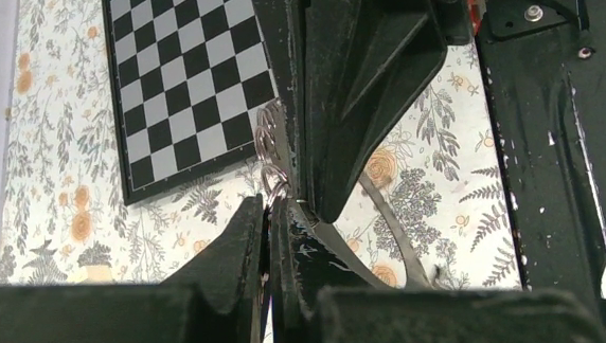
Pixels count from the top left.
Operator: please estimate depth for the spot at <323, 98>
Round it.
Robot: It's roughly 14 cm from the lens.
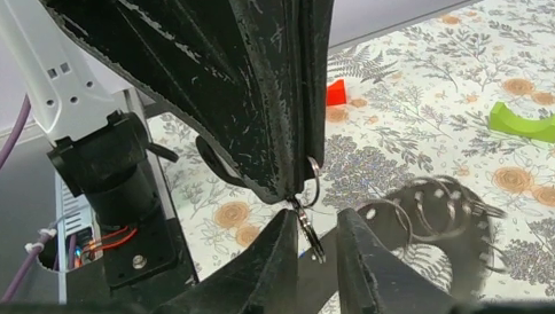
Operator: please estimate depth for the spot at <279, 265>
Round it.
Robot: It's roughly 10 cm from the lens.
